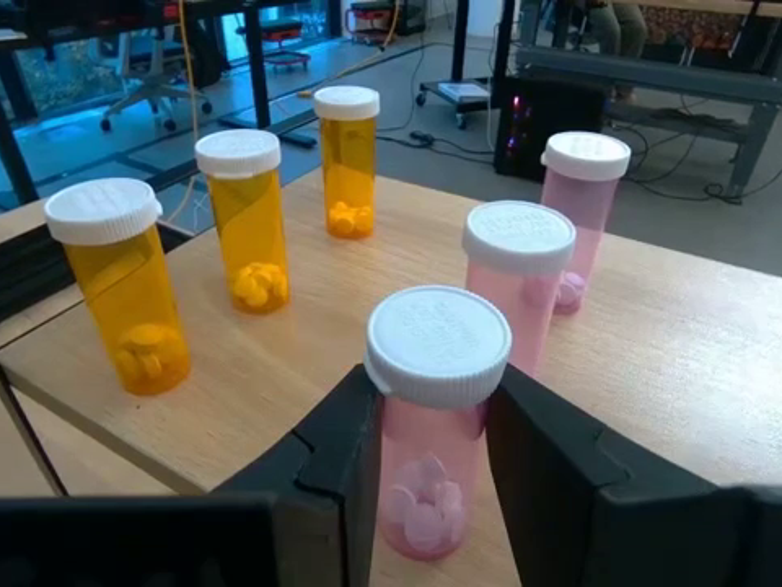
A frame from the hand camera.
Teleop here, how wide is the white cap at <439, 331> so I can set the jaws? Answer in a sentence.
In reality, the white cap at <439, 331> is 24 mm wide.

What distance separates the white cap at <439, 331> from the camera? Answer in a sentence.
The white cap at <439, 331> sits 89 mm from the camera.

